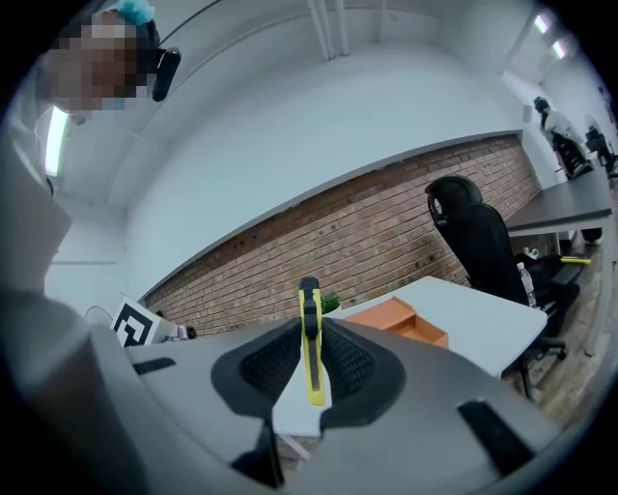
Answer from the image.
For my depth test, please say which of the surface at 329,189 and the yellow utility knife at 312,338 is the farther object.
The surface at 329,189
Please determine how far apart the surface at 358,159 and the surface at 441,243 are. Answer in cm.
About 73.5 cm
If you measured from the camera, would the box at 396,316 or the surface at 441,243 be closer?
The box at 396,316
